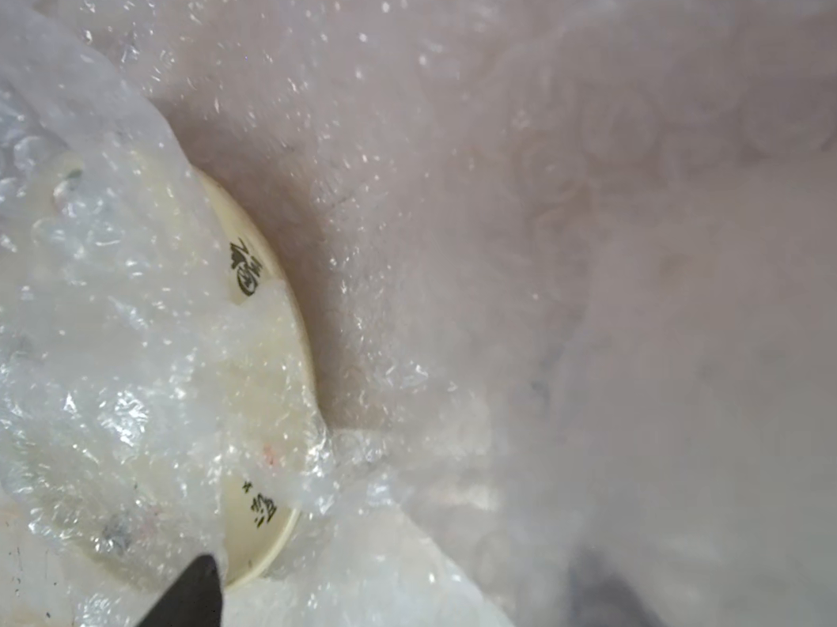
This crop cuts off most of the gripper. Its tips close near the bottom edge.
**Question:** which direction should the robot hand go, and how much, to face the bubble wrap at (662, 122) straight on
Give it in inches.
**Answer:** Move 2.5 in to the right and 2.6 in up to align with the bubble wrap at (662, 122).

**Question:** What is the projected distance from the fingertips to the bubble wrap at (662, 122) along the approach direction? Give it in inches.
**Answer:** Estimated 2.6 in.

